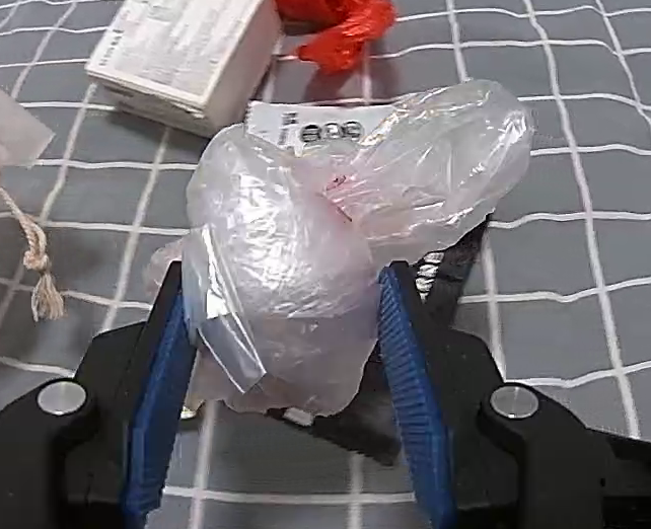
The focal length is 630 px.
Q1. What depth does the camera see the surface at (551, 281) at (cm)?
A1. 23.6 centimeters.

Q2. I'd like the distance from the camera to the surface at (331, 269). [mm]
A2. 119 millimeters.

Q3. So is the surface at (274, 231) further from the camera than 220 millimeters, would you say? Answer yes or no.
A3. No.

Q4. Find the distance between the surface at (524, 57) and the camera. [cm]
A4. 30.6 centimeters.

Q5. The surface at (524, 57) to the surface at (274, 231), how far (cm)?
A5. 24.3 centimeters.

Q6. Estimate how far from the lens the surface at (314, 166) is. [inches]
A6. 5.2 inches.

